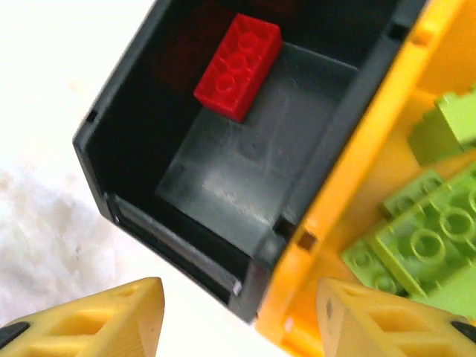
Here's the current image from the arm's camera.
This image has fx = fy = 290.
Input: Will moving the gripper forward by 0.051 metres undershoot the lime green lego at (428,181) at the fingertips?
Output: yes
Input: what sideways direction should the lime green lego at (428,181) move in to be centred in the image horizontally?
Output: left
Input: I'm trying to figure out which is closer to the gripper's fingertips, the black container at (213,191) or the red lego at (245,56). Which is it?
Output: black container
